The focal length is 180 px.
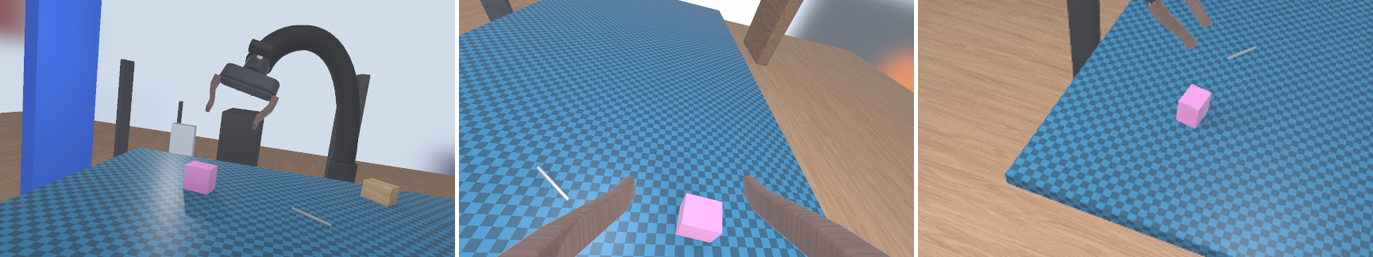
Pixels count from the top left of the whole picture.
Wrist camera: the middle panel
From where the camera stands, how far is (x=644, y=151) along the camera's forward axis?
0.355m

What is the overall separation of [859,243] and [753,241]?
0.815 feet

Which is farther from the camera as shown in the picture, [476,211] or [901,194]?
[901,194]

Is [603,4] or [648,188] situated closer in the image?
[648,188]

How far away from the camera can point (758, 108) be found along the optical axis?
0.546 metres

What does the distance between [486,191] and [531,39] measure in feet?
1.613

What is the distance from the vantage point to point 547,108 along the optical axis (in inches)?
14.82

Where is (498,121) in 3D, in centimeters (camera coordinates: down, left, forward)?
(-1.3, 34.4, 33.2)

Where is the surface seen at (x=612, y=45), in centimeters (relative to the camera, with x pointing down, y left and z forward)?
(-28.3, 25.4, 62.0)

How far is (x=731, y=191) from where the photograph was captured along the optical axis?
33.5cm

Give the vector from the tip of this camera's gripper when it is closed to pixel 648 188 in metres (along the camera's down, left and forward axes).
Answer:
(0.051, 0.066, 0.150)

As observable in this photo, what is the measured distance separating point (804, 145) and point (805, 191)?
4.945 feet

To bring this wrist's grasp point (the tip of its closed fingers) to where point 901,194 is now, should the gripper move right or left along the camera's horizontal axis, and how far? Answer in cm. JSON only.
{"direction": "right", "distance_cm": 173.5}

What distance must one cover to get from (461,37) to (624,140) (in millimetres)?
550

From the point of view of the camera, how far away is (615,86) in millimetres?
473

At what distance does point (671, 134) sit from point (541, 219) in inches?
9.89

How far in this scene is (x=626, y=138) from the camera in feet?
1.204

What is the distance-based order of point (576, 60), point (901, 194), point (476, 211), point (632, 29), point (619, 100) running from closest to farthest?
point (476, 211)
point (619, 100)
point (576, 60)
point (632, 29)
point (901, 194)

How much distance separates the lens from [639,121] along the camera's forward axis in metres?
0.407

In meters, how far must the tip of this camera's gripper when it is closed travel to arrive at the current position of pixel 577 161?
0.245

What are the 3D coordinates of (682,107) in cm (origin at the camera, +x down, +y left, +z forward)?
(-5.4, 0.9, 47.2)

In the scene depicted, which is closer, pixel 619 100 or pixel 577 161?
pixel 577 161

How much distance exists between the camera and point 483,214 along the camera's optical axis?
23.5cm

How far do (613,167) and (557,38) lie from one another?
0.524 m

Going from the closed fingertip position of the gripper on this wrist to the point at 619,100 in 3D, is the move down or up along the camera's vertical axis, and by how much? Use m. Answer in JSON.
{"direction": "up", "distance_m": 0.116}

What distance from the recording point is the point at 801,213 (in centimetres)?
9.7

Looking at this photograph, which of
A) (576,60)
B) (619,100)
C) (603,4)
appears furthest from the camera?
(603,4)
